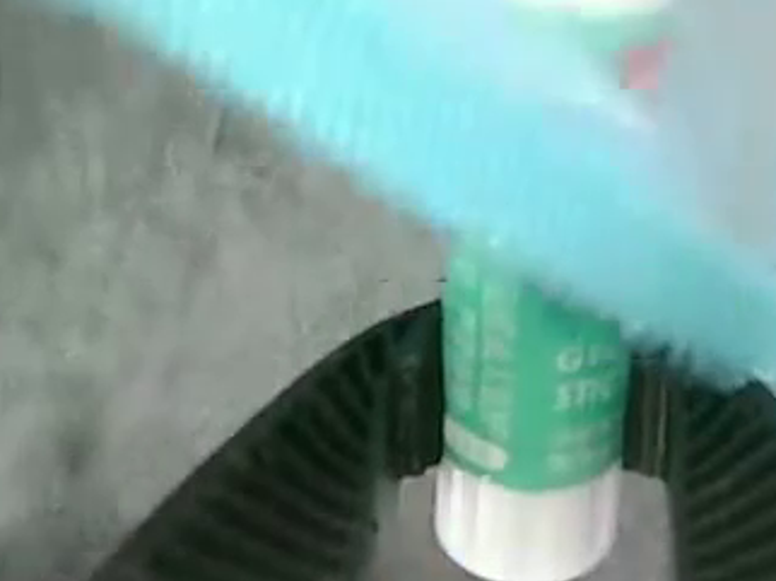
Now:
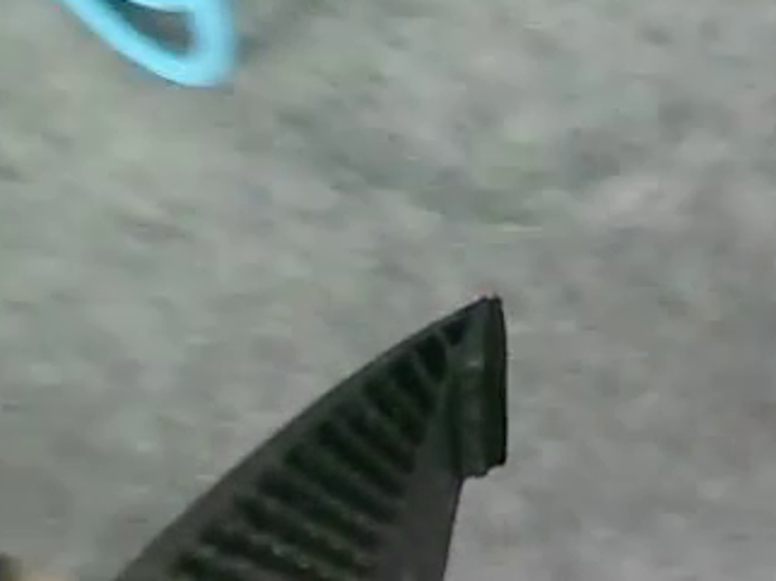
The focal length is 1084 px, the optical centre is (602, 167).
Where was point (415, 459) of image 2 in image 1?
on the gripper
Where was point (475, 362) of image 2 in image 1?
on the gripper
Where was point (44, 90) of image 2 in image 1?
hidden
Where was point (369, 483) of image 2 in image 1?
on the gripper
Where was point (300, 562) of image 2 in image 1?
on the gripper
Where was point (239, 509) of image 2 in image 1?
on the gripper
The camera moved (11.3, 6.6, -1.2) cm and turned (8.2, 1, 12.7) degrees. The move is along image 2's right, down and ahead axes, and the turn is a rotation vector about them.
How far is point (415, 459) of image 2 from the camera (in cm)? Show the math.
Match in image 1: it moves with the camera, so can't triangulate
Estimated depth ≈ 10.6 cm
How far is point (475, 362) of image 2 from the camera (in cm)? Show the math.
Match in image 1: it moves with the camera, so can't triangulate
Estimated depth ≈ 12.2 cm
